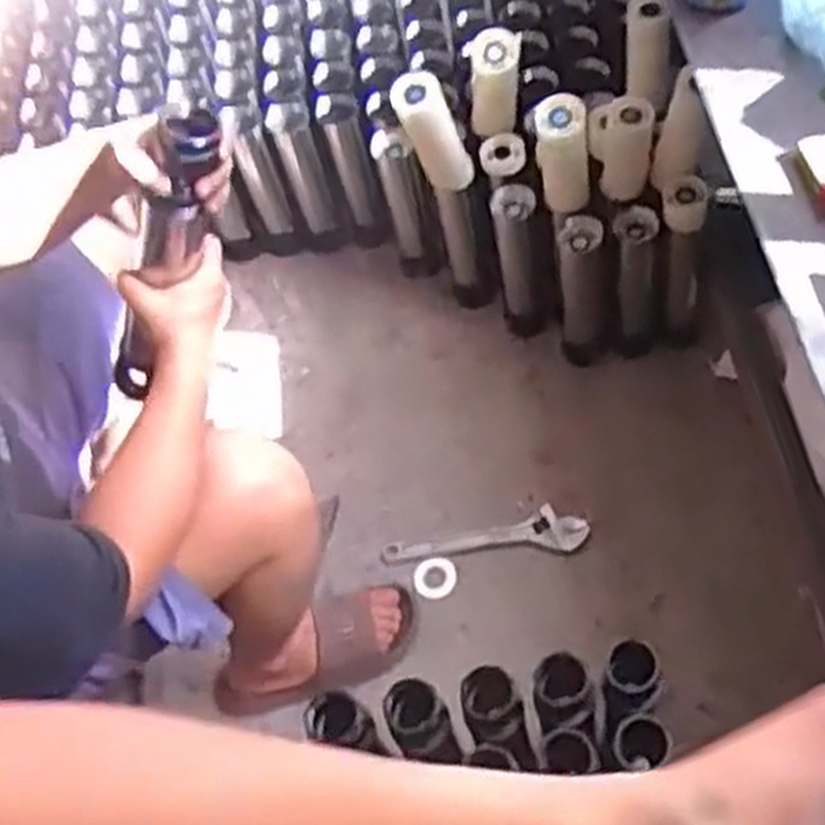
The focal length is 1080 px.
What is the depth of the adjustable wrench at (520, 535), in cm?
155.1
